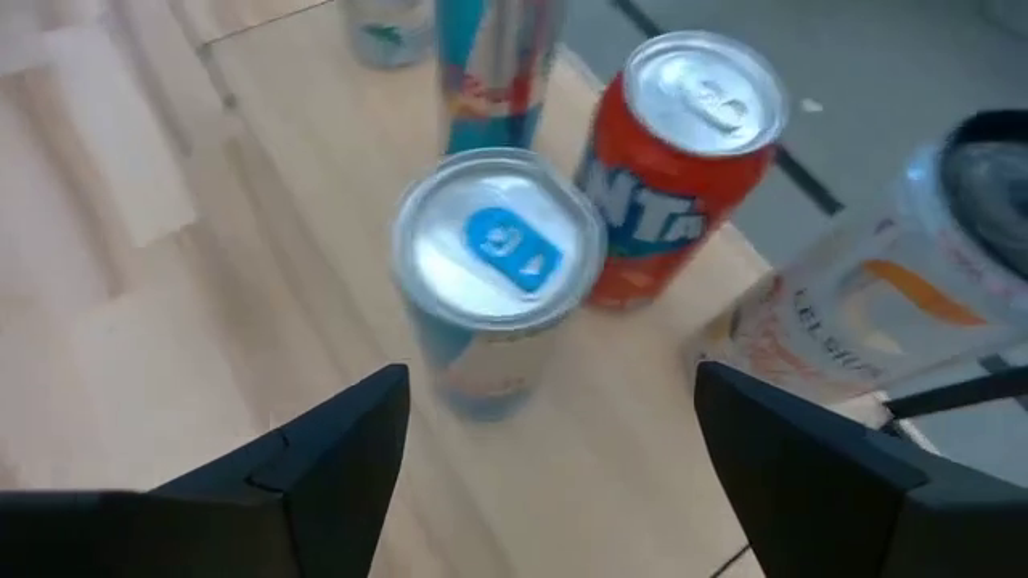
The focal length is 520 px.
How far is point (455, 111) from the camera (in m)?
0.244
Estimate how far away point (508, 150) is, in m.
0.155
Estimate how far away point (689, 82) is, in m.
0.176
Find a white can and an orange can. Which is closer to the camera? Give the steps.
White can: pixel (901, 305), depth ≈ 13.9 cm
Orange can: pixel (683, 161), depth ≈ 16.7 cm
Depths: 13.9 < 16.7
Answer: white can
